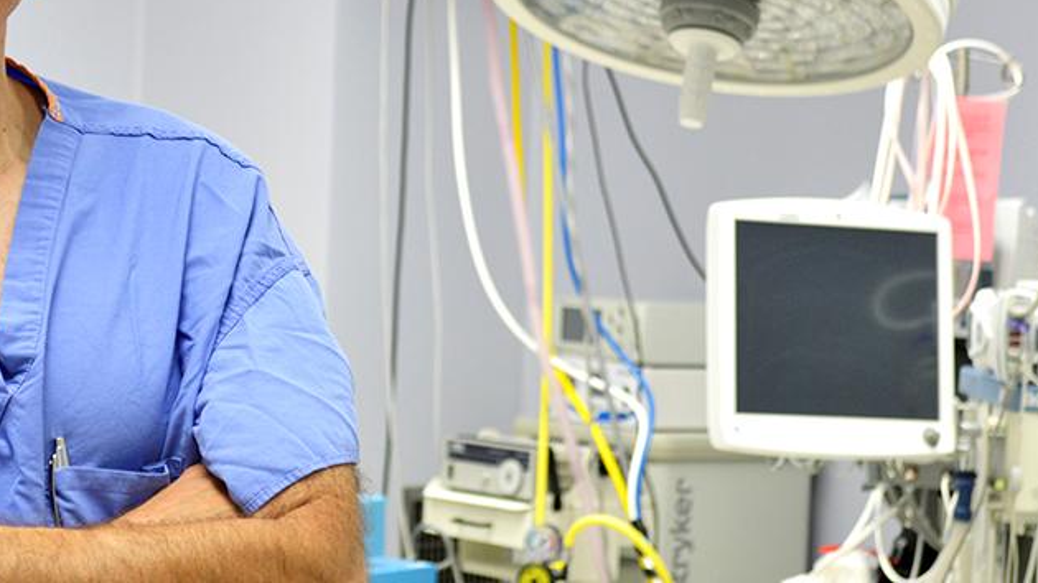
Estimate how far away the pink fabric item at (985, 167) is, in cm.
380.1
